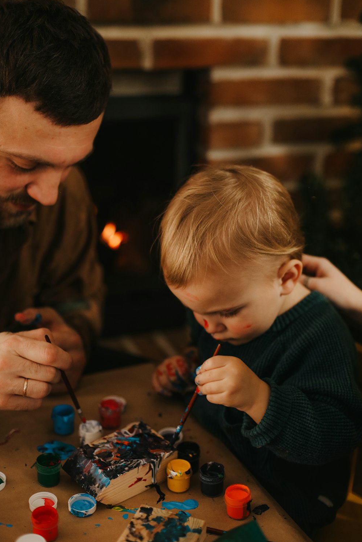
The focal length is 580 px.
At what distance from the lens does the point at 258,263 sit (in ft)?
3.33

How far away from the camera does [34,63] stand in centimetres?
101

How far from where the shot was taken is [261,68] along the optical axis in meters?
1.79

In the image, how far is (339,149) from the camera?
190 centimetres

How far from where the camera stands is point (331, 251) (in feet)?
5.37

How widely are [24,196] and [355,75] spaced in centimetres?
107

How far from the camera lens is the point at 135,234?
2078 mm

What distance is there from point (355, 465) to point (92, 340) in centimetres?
68

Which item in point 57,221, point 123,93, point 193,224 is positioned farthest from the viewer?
point 123,93

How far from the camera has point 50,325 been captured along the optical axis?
1.28m

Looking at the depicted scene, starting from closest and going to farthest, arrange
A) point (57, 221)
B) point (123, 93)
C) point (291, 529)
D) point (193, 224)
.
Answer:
point (291, 529) < point (193, 224) < point (57, 221) < point (123, 93)

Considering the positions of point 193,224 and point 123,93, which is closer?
point 193,224

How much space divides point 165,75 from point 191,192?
970mm

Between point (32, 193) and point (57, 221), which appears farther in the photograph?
point (57, 221)

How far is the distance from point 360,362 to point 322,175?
3.41 feet

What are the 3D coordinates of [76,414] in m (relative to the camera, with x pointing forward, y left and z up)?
(1.10, 0.20, -0.27)

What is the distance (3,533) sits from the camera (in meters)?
0.79

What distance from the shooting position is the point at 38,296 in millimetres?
1574

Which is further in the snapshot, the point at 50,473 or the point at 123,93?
the point at 123,93

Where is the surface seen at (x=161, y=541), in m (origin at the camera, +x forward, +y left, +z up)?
(0.74, 0.02, -0.34)

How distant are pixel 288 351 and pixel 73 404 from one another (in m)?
0.43

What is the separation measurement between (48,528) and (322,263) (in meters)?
0.73

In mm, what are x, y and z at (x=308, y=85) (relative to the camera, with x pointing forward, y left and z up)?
(1854, -407, 591)
